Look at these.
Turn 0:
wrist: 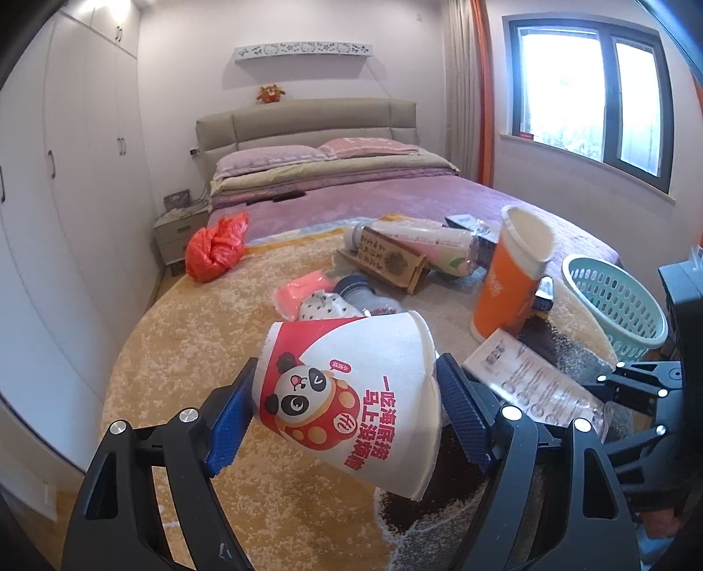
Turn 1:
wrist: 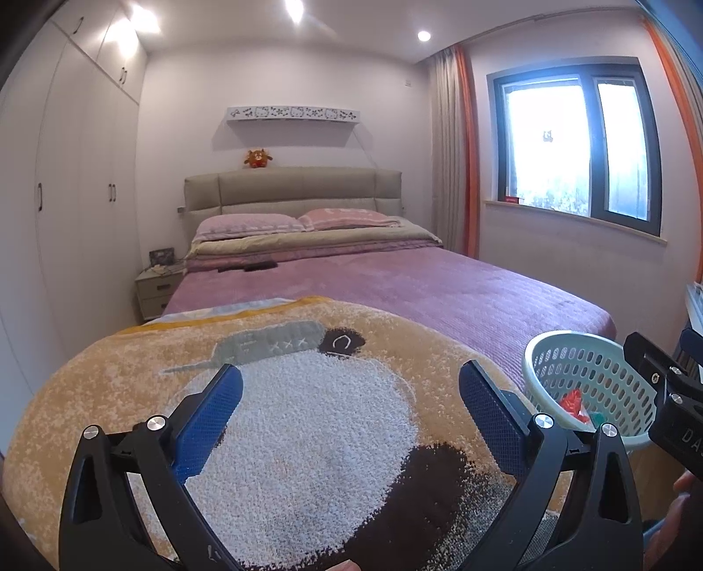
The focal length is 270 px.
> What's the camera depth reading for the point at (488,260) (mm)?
2242 millimetres.
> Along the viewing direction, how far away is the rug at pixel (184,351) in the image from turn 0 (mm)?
242 millimetres.
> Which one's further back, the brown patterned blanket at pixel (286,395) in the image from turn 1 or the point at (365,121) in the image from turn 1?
The point at (365,121) in the image from turn 1.
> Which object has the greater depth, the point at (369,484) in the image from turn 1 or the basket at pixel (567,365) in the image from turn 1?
The basket at pixel (567,365) in the image from turn 1.
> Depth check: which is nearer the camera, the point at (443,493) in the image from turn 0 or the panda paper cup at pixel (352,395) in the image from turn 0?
The panda paper cup at pixel (352,395) in the image from turn 0.
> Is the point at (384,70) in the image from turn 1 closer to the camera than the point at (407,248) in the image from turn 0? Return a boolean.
False
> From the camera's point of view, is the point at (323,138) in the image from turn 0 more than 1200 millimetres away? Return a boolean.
True
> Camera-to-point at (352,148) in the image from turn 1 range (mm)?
2289 millimetres.
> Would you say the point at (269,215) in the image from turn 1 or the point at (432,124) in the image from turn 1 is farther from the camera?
The point at (432,124) in the image from turn 1.
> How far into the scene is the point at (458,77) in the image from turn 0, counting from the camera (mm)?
1875 millimetres.
